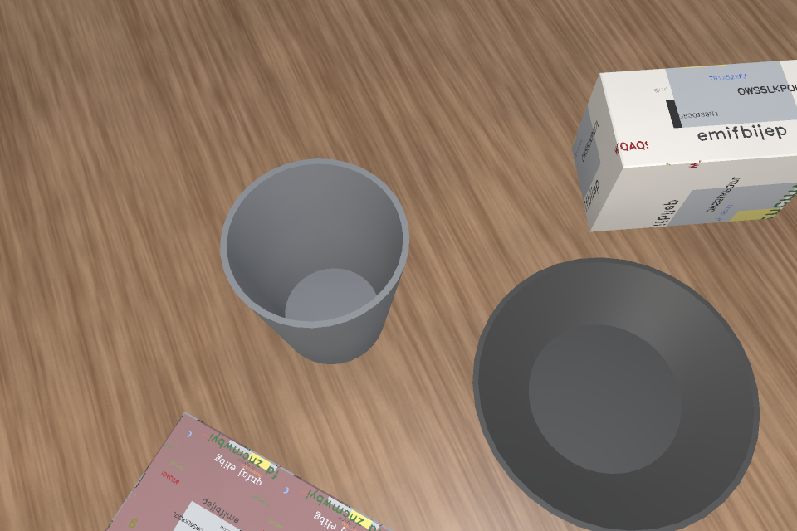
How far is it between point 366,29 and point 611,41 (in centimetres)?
17.2

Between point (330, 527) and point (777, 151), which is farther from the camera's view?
point (777, 151)

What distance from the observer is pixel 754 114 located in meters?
0.389

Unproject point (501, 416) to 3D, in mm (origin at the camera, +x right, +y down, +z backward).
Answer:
(54, 79, -380)

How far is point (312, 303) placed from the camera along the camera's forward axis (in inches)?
16.54

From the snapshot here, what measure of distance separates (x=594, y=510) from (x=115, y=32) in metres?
0.438

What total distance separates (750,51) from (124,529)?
48.5cm

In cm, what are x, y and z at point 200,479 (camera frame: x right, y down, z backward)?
(-8.5, 9.2, -31.2)

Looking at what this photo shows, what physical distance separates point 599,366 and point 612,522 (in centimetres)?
8.6

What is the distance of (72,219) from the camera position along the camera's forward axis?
1.470 feet

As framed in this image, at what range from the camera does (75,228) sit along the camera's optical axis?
1.461 ft

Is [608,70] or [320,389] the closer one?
[320,389]

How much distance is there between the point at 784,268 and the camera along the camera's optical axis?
1.421ft

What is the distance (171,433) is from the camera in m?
0.320

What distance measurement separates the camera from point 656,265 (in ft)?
1.424

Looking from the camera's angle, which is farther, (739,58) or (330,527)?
(739,58)

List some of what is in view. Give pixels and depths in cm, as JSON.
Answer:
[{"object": "plate", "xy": [616, 397], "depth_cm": 39.7}, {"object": "cup", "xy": [317, 255], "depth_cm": 41.6}]

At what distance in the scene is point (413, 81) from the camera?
1.612ft
